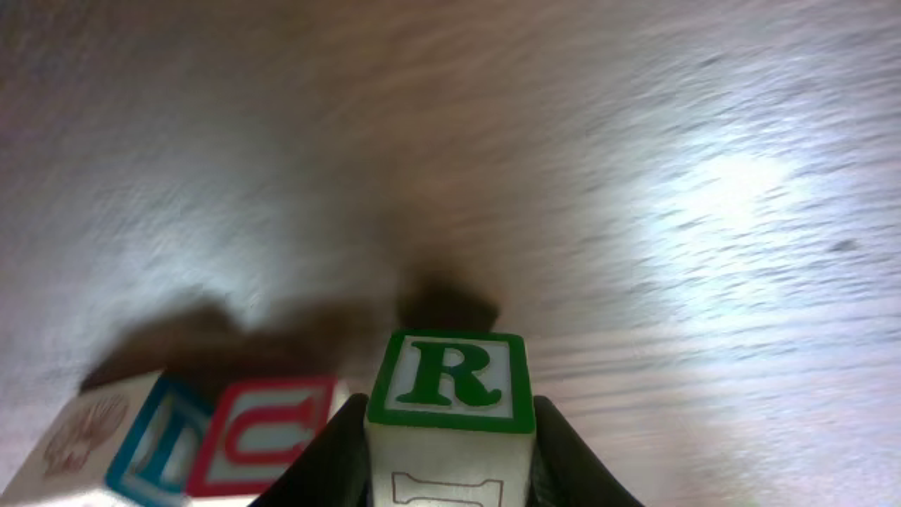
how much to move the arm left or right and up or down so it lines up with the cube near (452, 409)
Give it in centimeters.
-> 0.1 cm right and 1.4 cm up
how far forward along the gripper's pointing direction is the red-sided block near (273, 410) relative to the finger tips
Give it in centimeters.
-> 0.8 cm
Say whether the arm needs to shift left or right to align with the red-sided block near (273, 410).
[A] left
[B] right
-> A
